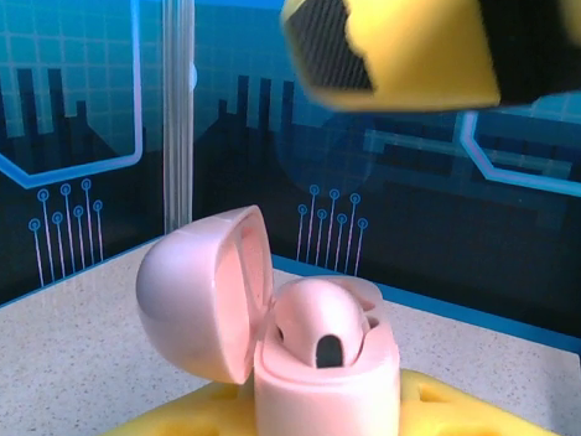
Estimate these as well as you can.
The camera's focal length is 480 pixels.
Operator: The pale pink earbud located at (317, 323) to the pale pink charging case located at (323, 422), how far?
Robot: about 1.2 centimetres
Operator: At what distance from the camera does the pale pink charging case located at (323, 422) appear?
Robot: about 5.7 centimetres
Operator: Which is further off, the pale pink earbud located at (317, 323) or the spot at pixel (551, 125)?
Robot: the spot at pixel (551, 125)
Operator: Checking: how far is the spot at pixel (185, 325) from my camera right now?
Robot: about 6.2 centimetres
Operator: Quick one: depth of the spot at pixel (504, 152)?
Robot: about 65.7 centimetres
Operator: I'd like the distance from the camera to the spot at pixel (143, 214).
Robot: about 88.6 centimetres
